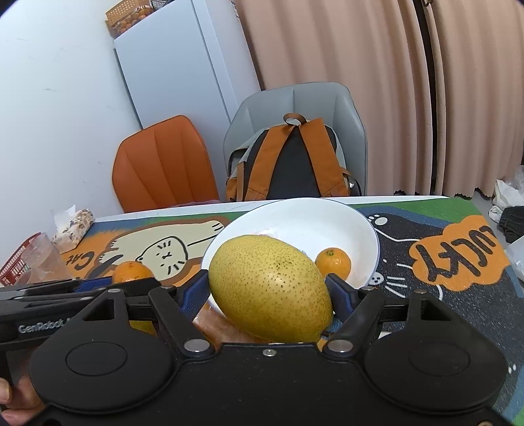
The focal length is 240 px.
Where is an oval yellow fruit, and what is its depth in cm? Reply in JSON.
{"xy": [266, 286], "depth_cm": 10.4}
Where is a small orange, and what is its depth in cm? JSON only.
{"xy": [331, 259], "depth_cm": 23.6}
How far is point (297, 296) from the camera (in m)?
0.103
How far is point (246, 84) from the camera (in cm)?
105.4
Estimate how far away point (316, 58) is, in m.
1.107
